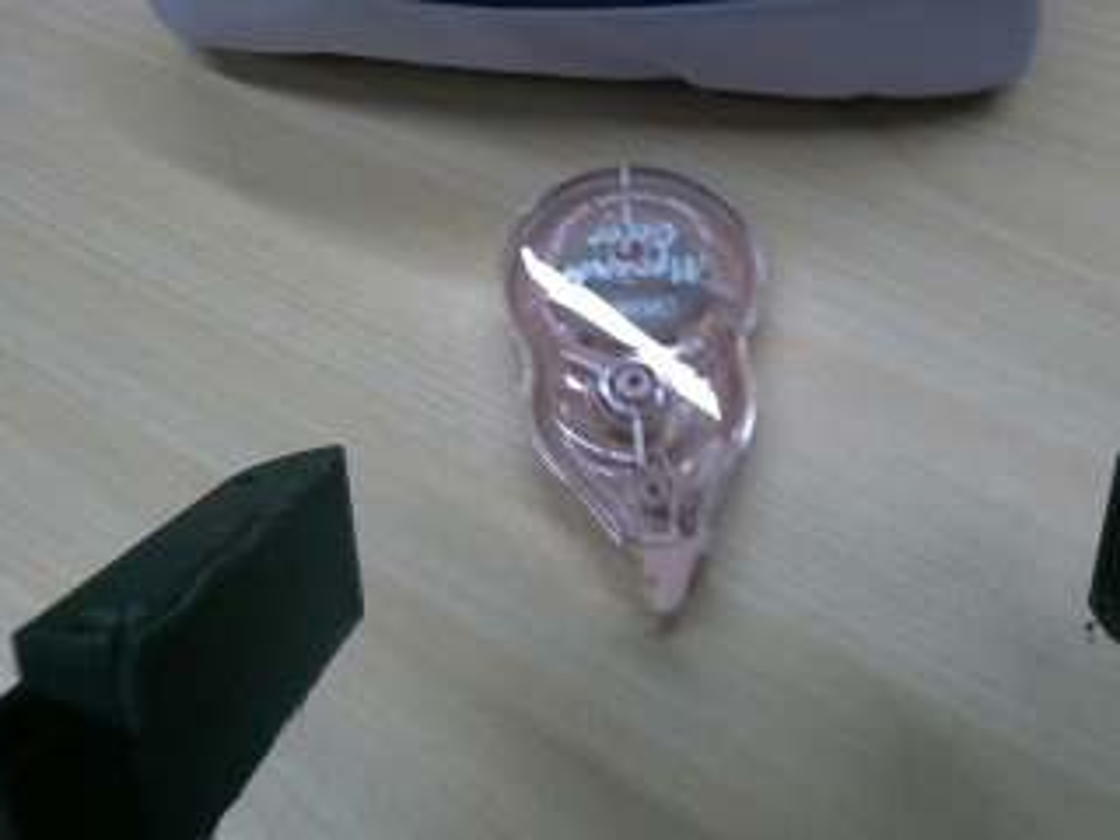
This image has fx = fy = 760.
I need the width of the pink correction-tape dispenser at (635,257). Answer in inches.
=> 1.8
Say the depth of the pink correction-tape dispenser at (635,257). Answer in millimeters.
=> 164
